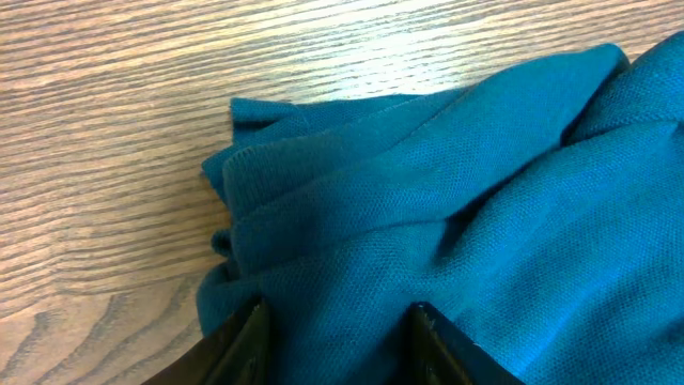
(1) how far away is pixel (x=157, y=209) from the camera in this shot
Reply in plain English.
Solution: The estimated depth of pixel (x=157, y=209) from the camera is 14.5 centimeters.
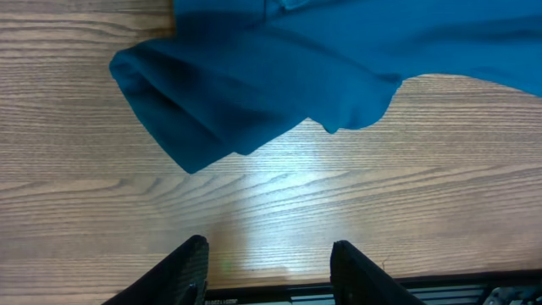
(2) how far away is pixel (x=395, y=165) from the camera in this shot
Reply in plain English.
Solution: The estimated depth of pixel (x=395, y=165) from the camera is 31.4 centimeters.
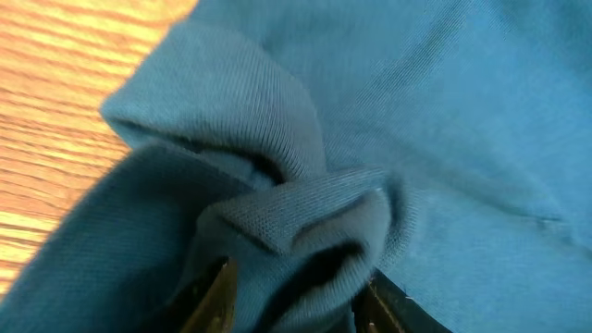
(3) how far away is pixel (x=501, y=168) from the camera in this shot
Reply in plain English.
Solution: The estimated depth of pixel (x=501, y=168) from the camera is 14.7 centimeters.
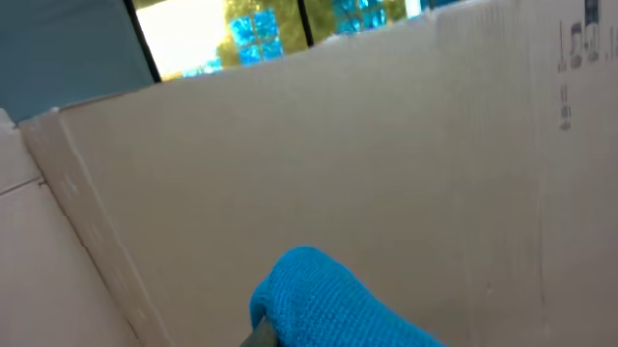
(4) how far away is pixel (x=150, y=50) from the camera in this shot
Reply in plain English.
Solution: The estimated depth of pixel (x=150, y=50) from the camera is 230.1 centimeters.
